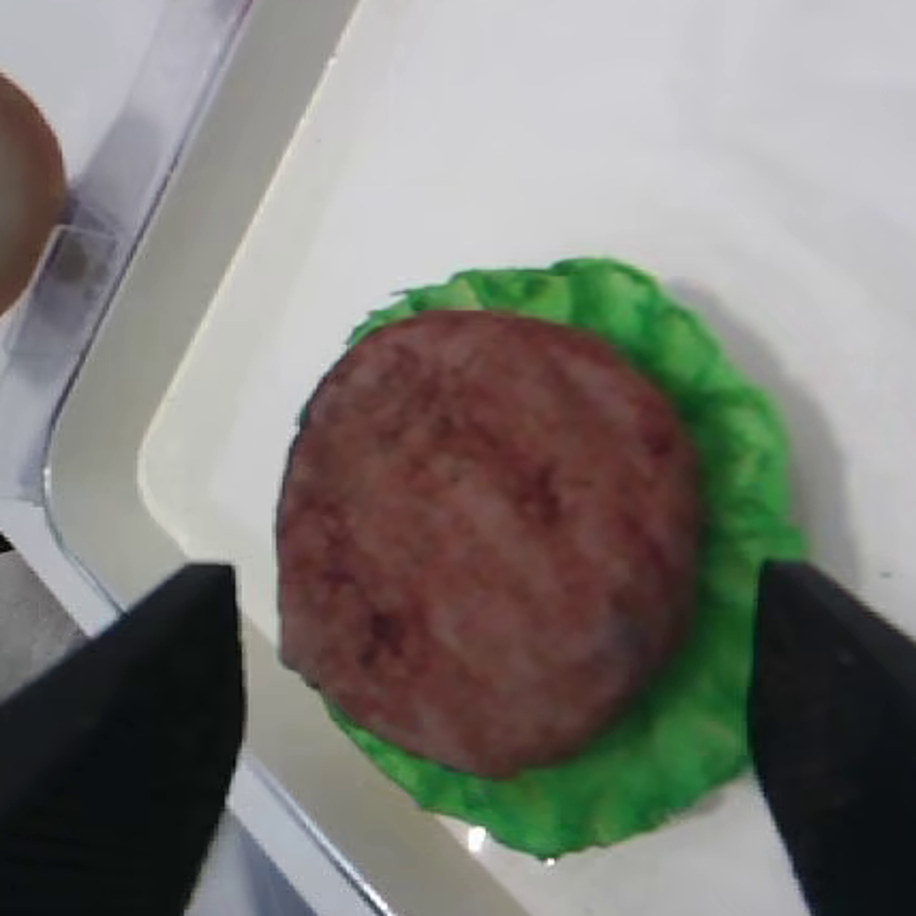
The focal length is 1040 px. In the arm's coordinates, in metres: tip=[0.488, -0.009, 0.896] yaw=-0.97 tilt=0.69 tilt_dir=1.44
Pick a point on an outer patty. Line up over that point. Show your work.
Outer patty: pixel (489, 516)
Where the gripper would land: (718, 576)
Offset right in the picture ≈ -0.036 m
Offset up in the picture ≈ 0.010 m
Picture right, in the arm's axes = (cos(yaw), sin(yaw)) = (cos(-0.97), sin(-0.97)) = (0.565, -0.825)
Picture up, in the arm's axes = (-sin(yaw), cos(yaw)) = (0.825, 0.565)
Move = offset right × picture right + offset up × picture up = -0.036 × (0.565, -0.825) + 0.010 × (0.825, 0.565) = (-0.012, 0.035) m
New position = tip + move = (0.488, -0.009) + (-0.012, 0.035) = (0.476, 0.026) m
Distance to move = √((-0.012)² + 0.035²) = 0.037 m
Lined up before the move (within 0.02 m)? 0.037 ≥ 0.02, so no
